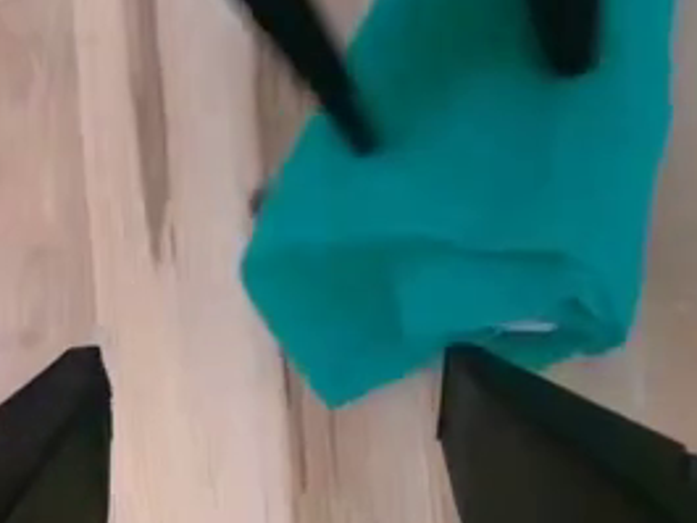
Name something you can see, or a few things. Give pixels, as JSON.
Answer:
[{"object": "cloth", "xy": [487, 174]}]

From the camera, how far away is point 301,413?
209 millimetres

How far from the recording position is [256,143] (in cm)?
21.0

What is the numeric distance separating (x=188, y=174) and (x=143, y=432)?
0.069 meters

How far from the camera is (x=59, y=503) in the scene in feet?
0.242

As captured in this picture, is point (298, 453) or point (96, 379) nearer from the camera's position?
point (96, 379)

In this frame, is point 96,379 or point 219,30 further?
point 219,30

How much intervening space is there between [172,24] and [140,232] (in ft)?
0.179

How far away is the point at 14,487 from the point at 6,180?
7.26 inches

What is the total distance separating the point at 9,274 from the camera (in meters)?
0.231

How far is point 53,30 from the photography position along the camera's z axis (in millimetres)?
225

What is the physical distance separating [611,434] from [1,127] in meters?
0.198

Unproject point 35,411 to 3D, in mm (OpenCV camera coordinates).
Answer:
(-31, 15, 80)

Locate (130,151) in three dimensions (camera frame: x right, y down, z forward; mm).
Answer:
(-58, -29, 219)

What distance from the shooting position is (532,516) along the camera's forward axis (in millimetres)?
87

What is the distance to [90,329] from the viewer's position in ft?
0.734

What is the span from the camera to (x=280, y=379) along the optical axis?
0.210 meters
